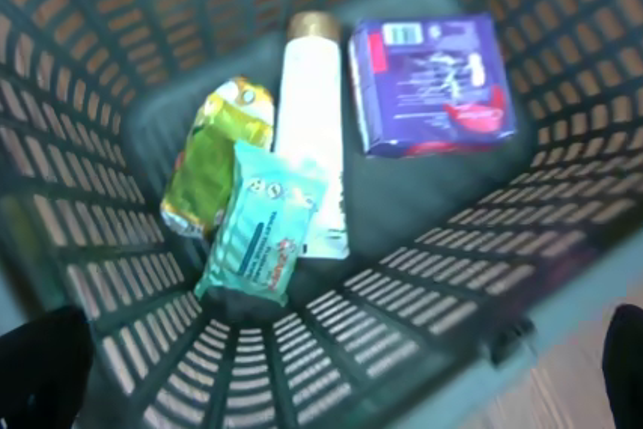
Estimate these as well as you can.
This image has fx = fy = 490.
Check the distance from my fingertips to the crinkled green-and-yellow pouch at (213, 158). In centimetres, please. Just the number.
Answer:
31.2
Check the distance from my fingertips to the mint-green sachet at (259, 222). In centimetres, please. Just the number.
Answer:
29.6
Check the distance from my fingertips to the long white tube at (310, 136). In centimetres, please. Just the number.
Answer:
33.9
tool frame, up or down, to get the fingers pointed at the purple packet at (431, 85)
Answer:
down
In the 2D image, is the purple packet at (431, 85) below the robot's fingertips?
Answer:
no
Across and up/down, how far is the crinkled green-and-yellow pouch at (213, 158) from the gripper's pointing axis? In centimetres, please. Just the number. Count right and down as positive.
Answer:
(-10.1, 9.8)
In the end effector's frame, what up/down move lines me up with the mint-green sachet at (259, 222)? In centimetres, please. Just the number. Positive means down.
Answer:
14.1
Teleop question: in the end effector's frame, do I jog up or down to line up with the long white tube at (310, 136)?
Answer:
down
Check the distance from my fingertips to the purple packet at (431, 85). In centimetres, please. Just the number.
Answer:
35.4
